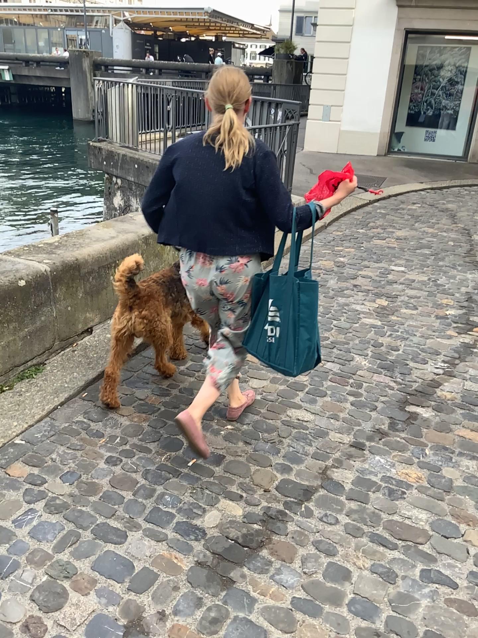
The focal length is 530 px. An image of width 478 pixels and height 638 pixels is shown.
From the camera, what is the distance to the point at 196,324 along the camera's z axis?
234 cm

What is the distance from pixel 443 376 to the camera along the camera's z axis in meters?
2.92

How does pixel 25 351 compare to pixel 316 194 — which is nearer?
pixel 316 194

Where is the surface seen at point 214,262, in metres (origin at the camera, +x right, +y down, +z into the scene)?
(-0.09, -0.19, 2.03)

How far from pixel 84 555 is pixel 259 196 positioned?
1398 millimetres

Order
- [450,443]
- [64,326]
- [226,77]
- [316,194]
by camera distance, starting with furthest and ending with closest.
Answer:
[64,326]
[450,443]
[316,194]
[226,77]

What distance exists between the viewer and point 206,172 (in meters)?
1.92

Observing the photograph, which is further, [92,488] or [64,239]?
[64,239]

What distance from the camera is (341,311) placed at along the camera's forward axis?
376 centimetres

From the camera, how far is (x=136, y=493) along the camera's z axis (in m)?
2.08

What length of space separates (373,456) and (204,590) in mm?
959

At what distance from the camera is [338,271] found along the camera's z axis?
454 cm

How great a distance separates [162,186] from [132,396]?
1194 millimetres

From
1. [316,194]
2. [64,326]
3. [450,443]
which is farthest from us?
[64,326]

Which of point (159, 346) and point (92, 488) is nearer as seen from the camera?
point (92, 488)

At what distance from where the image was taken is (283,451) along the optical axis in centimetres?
233

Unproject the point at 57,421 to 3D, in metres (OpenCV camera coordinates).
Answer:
(-0.86, 0.52, 2.53)

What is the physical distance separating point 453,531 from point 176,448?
116 cm

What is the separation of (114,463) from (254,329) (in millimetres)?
830

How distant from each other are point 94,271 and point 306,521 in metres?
1.98

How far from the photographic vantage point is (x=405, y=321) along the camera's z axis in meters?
3.59

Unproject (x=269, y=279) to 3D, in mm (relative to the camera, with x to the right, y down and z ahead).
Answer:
(117, -125, 2012)

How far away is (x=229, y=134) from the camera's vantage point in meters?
1.88
